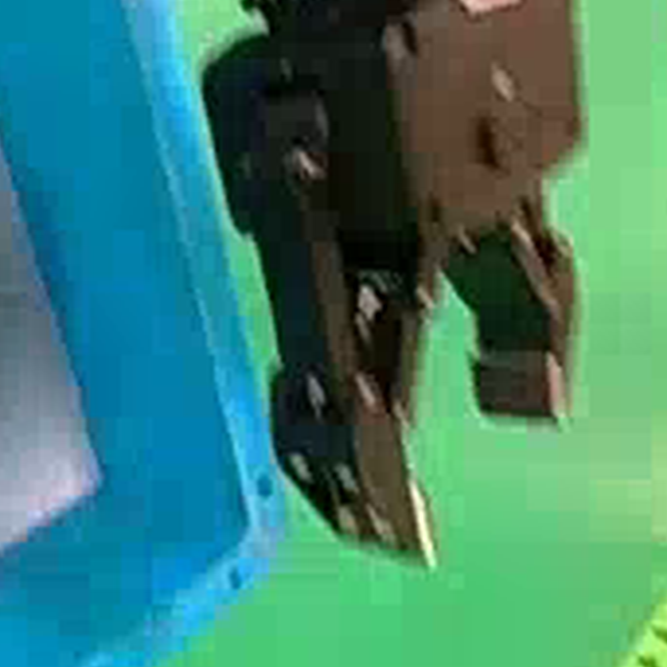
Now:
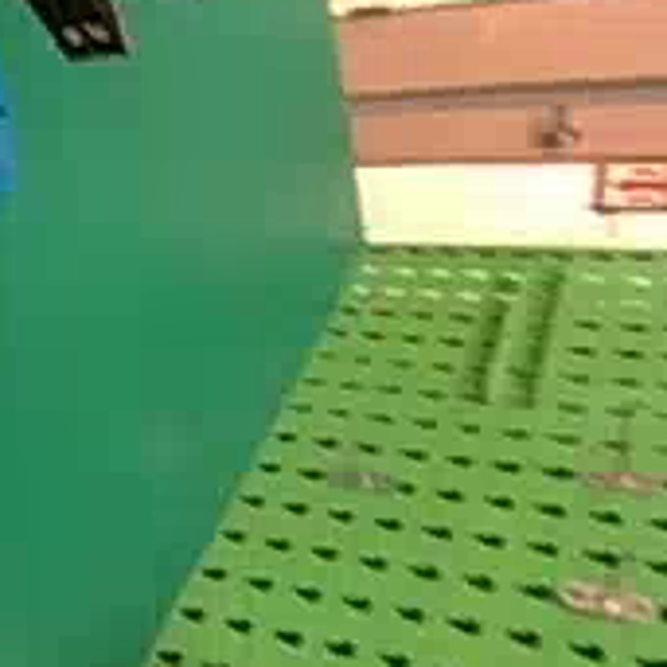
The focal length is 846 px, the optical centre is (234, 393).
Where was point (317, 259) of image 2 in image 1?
[633, 563]
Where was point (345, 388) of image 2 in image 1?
out of view
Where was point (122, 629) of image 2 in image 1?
out of view
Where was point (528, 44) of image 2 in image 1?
out of view
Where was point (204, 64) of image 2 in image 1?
hidden
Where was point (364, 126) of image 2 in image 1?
out of view
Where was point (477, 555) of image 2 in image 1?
out of view
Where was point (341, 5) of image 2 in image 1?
out of view
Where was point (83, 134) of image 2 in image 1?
hidden
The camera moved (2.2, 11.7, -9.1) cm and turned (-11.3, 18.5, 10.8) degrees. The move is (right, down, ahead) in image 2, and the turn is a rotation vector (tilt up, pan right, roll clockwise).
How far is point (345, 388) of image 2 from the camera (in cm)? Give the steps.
Match in image 1: out of view, so can't triangulate
Estimated depth ≈ 100.5 cm
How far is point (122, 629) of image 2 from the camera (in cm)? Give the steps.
Match in image 1: out of view, so can't triangulate
Estimated depth ≈ 74.0 cm
